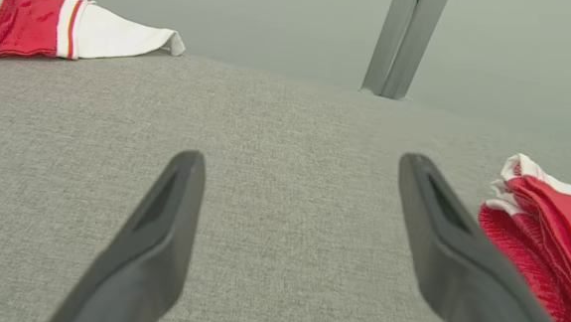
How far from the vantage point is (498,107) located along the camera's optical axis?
0.79 metres

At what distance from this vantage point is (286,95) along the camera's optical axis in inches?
16.08

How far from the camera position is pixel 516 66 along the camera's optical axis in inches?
29.24

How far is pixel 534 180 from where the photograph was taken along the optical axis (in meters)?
0.28

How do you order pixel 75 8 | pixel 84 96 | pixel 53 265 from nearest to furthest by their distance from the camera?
1. pixel 53 265
2. pixel 84 96
3. pixel 75 8

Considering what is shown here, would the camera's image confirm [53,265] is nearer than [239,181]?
Yes

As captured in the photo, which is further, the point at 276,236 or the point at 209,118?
the point at 209,118

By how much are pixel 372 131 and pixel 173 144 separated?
16.2cm

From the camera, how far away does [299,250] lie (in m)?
0.26

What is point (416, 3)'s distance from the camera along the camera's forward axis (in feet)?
2.28

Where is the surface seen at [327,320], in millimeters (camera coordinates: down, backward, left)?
(74, -229, -20)

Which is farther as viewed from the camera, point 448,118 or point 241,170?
point 448,118

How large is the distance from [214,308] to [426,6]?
0.61 meters

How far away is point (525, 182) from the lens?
0.27m

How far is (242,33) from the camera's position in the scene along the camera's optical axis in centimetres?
72.3

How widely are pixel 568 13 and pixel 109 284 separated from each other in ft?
2.62

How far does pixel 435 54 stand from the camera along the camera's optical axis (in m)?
0.74

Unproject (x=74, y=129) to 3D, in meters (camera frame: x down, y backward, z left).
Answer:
(-0.020, -0.299, 0.130)

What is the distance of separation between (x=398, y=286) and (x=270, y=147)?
0.13 meters

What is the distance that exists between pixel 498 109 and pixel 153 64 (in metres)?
0.60

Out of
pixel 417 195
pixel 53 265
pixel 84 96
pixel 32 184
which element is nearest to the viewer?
pixel 417 195

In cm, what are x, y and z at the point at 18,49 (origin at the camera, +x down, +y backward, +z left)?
(-8.4, -35.3, 19.8)

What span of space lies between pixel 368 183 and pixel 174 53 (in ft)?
0.76
